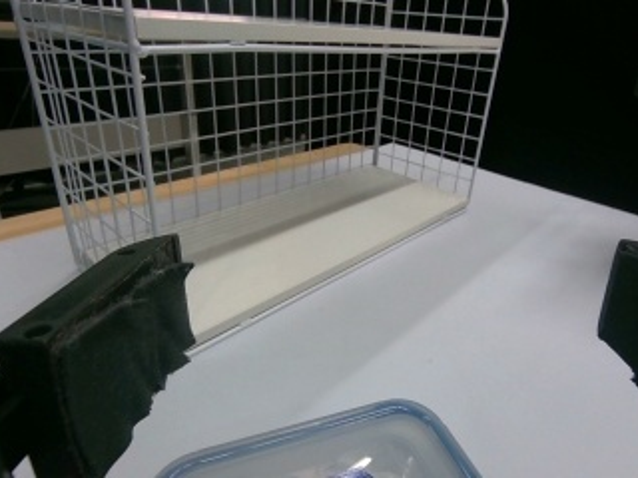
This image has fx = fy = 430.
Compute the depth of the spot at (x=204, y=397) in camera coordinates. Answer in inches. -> about 10.2 in
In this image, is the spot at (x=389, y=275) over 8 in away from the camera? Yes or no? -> yes
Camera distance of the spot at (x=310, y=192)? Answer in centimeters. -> about 51.6 cm
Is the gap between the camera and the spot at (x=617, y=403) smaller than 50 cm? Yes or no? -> yes
